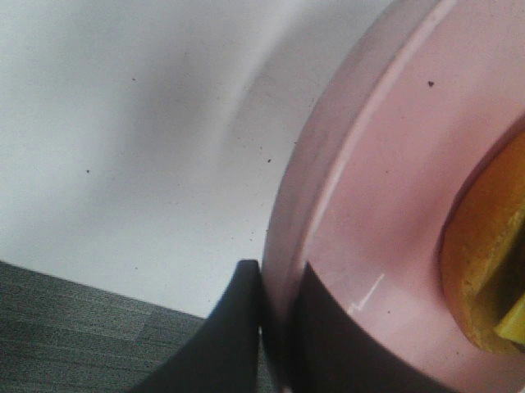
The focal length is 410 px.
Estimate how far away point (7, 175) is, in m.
0.159
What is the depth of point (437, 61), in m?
0.112
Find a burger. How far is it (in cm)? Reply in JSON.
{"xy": [490, 261], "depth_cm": 13.6}
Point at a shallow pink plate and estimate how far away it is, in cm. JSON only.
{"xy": [386, 205], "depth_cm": 13.2}
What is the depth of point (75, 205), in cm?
17.5
